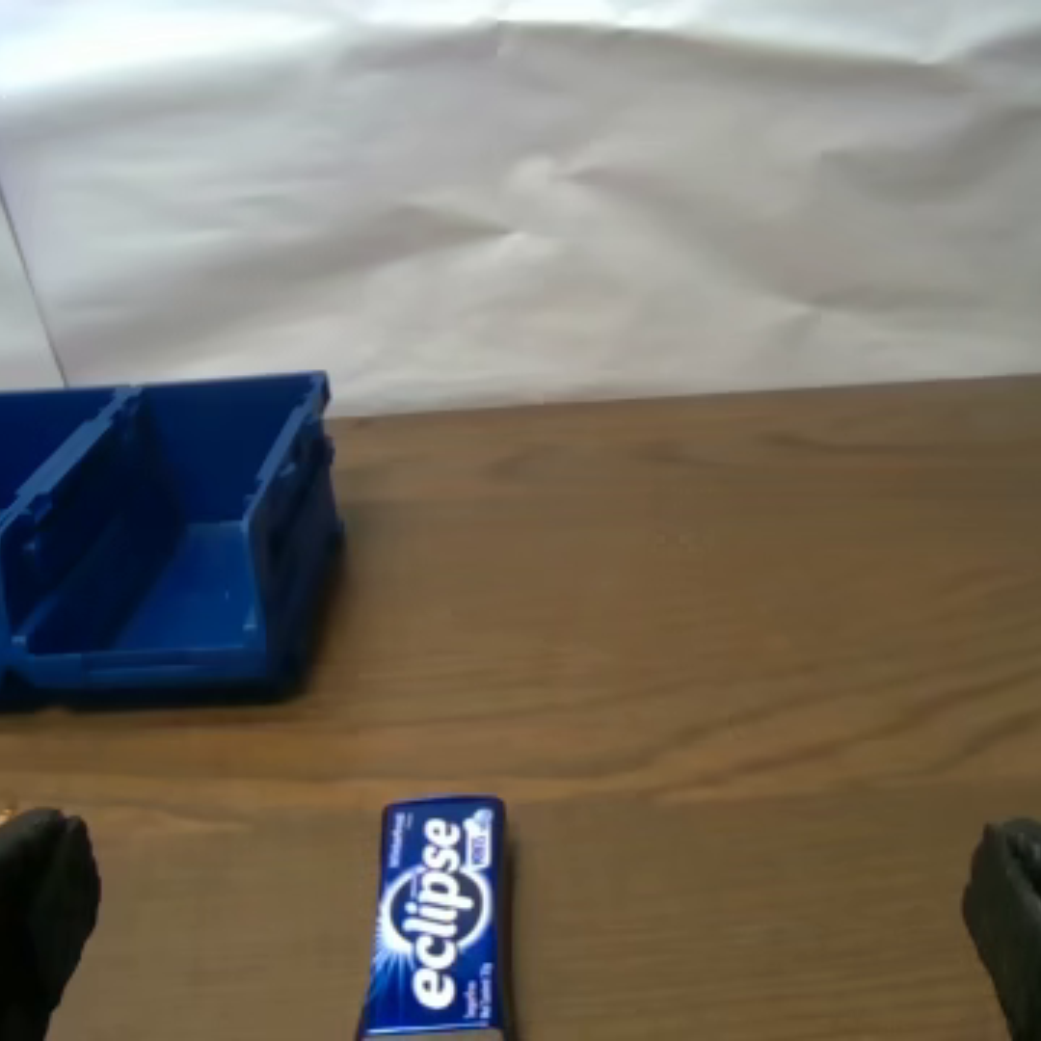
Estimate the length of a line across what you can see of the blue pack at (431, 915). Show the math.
Actual size ≈ 3.6 cm
Opposite edges: (377, 917), (507, 914)
Size in the image = √((507 − 377)² + (917 − 914)²) = 130 px
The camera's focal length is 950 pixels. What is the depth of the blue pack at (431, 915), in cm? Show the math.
Distance = focal length × actual size / size in the image = 950 × 3.6 / 130 = 26.3 cm
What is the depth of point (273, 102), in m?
0.517
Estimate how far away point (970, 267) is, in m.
0.588
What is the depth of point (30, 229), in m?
0.548
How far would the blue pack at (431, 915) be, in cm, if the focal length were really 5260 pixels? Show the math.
Distance = focal length × actual size / size in the image = 5260 × 3.6 / 130 = 145.7 cm
